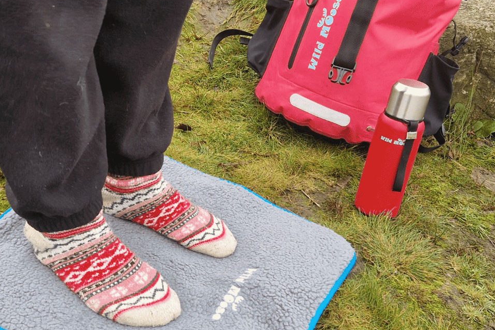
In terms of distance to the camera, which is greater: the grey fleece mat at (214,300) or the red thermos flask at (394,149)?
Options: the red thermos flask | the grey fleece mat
the red thermos flask
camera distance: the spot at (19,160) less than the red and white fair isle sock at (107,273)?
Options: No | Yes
Yes
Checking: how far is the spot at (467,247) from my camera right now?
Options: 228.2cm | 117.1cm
117.1cm
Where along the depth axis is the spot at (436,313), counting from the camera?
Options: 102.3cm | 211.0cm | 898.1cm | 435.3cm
102.3cm
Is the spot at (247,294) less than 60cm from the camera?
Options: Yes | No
No
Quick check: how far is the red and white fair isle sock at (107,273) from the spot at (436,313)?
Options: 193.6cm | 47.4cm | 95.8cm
47.4cm
